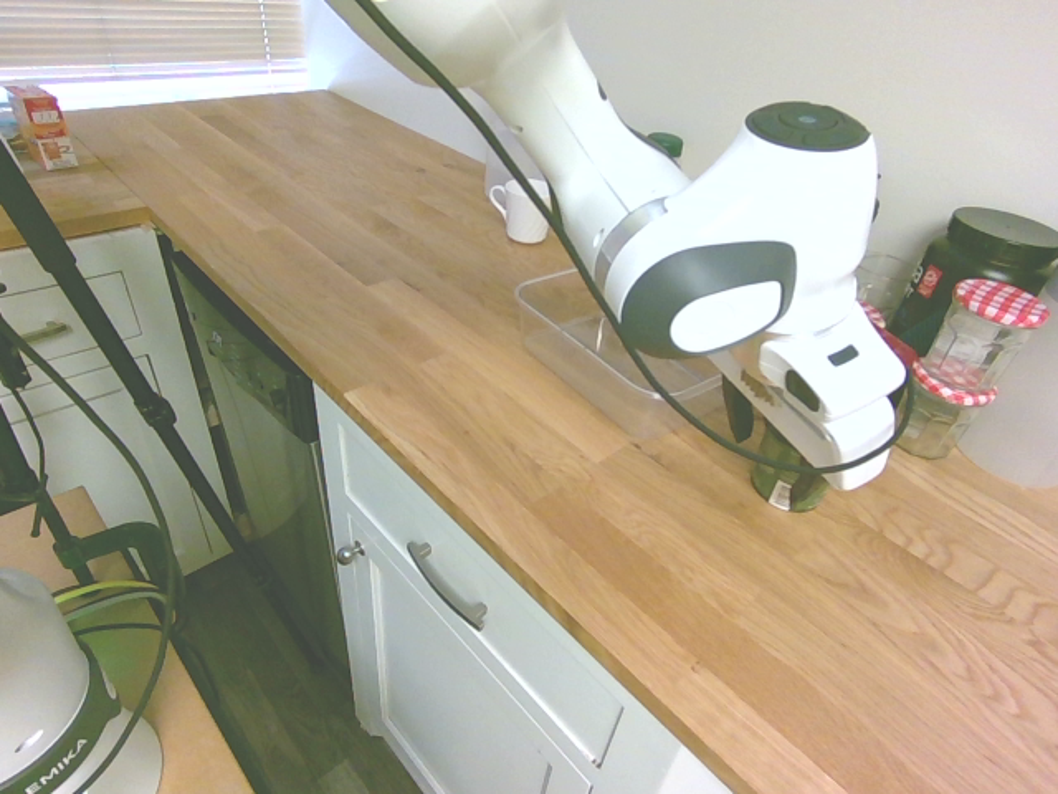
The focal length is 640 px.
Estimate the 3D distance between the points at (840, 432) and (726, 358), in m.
0.145
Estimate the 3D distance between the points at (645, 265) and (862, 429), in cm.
19.8
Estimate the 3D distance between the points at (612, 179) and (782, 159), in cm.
11.5
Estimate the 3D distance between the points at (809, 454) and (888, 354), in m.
0.100
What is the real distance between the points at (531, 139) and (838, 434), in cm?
28.3
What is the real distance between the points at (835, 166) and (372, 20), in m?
0.251
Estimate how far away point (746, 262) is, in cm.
36.6
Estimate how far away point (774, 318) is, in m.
0.395
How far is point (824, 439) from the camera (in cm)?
47.0
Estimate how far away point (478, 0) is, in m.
0.239
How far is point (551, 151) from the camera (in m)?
0.418
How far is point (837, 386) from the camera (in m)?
0.426
